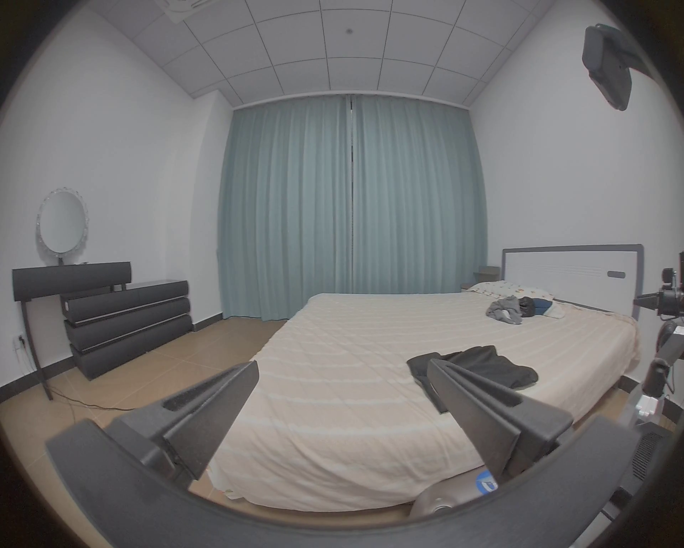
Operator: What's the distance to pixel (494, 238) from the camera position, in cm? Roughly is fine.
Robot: Depth: 177 cm.
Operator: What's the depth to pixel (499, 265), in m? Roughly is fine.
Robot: 1.70 m.
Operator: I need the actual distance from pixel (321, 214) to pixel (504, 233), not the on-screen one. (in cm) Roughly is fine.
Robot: Roughly 203 cm.
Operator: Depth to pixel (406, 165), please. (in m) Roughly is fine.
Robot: Estimated at 1.83 m.
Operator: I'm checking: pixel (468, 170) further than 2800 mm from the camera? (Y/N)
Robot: N
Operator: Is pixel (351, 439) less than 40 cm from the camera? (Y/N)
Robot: Y
